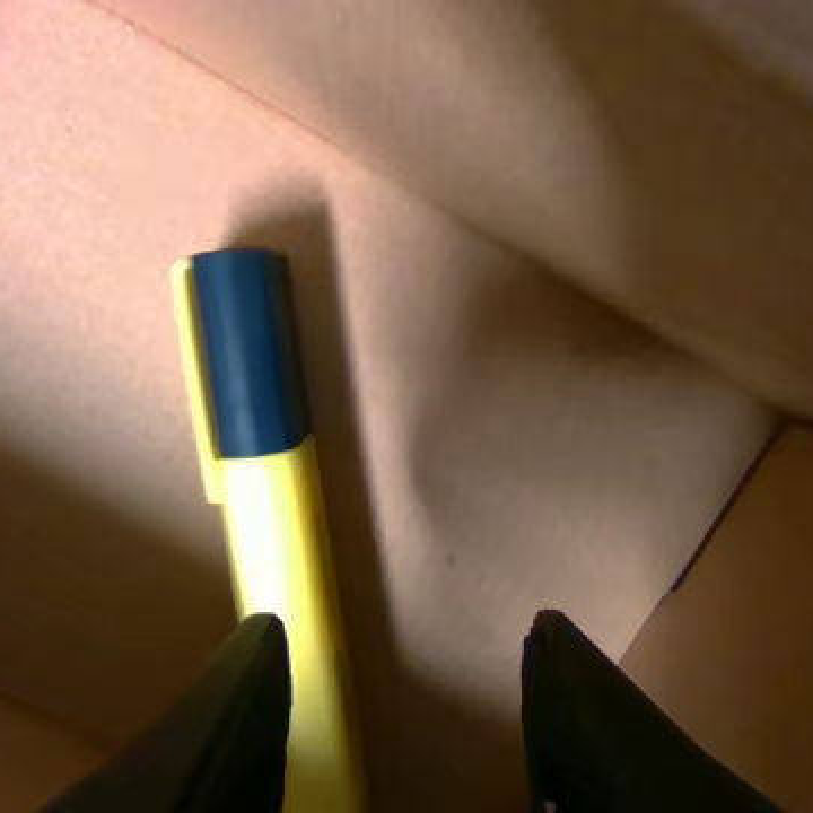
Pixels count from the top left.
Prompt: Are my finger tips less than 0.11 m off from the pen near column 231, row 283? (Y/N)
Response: Y

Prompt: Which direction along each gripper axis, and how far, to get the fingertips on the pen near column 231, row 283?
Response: 0.029 m left, then 0.038 m up, then 0.050 m forward

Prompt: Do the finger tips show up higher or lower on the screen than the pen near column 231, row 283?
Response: lower

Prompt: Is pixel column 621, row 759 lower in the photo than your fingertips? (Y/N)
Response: Y

